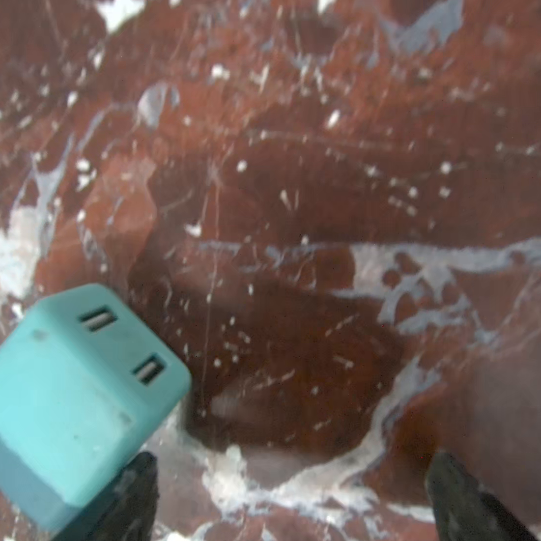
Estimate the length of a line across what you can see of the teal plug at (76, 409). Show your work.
Real span ≈ 3.9 cm
Edges: (3, 343), (130, 458)
Span in the image = sqrt((130 - 3)^2 + (458 - 343)^2) = 171 px
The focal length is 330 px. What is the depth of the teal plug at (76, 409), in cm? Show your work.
Distance = focal length * real span / span in the image = 330 * 3.9 / 171 = 7.5 cm
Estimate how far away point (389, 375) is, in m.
0.094
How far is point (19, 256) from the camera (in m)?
0.101
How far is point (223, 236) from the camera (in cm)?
9.3
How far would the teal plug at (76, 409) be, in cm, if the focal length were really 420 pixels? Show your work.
Distance = focal length * real span / span in the image = 420 * 3.9 / 171 = 9.6 cm
